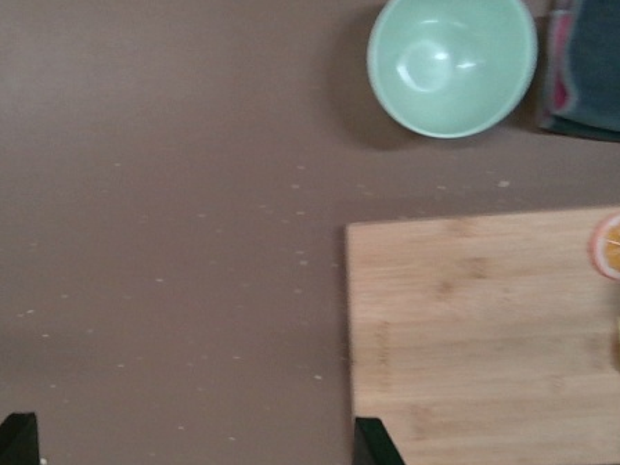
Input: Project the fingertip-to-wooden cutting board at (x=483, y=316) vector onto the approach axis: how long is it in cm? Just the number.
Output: 29.7
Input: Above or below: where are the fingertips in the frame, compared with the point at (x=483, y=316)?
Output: below
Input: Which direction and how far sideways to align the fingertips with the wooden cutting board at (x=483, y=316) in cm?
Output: right by 23.0
